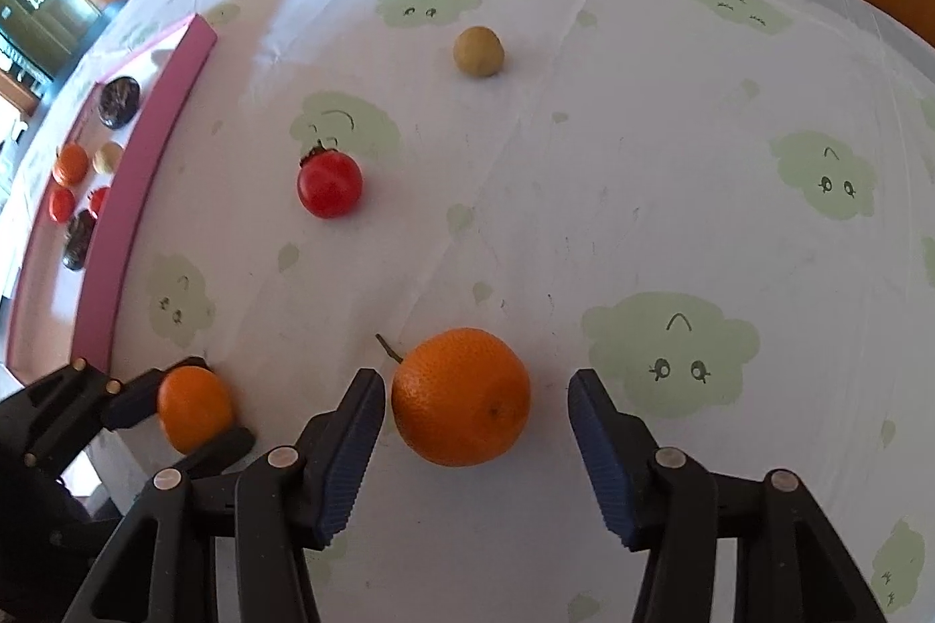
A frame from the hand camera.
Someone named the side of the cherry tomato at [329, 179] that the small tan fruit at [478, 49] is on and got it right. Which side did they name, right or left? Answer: Right.
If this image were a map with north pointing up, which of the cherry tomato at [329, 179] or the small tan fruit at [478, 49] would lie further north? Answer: The small tan fruit.
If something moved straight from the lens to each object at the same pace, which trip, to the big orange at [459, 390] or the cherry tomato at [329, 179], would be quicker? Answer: The big orange.
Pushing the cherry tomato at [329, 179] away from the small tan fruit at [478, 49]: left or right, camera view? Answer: Left.
